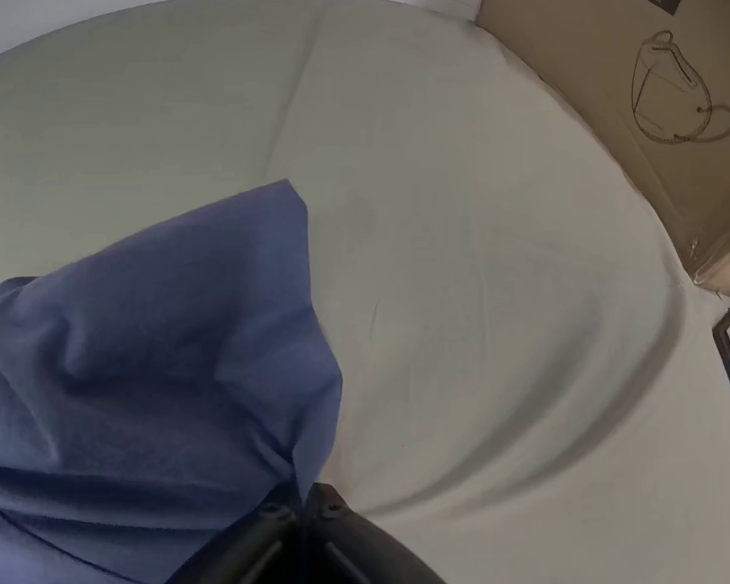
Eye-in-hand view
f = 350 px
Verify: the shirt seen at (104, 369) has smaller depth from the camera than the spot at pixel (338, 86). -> Yes.
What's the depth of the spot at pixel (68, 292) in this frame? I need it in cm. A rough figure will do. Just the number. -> 10
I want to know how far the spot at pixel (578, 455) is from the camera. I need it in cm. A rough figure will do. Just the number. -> 12
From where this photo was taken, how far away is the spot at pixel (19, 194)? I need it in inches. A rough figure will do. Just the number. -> 5
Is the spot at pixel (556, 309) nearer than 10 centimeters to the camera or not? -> No.
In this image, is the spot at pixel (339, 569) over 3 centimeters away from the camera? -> Yes.
